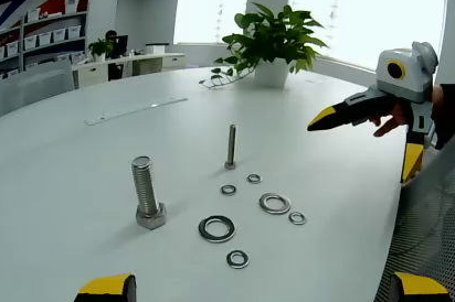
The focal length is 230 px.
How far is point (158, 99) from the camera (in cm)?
61.0
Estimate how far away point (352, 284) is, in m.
0.180
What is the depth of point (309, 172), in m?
0.342
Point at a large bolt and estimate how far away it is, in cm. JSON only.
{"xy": [150, 215], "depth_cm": 20.8}
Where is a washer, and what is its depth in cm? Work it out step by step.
Position in the image: (219, 218)
Edge pixels: (199, 229), (235, 229)
Span in the image = 235 - 199 = 36 px
Actual span ≈ 3.6 cm
Depth = focal length * actual span / span in the image = 230 * 3.6 / 36 = 23.0 cm
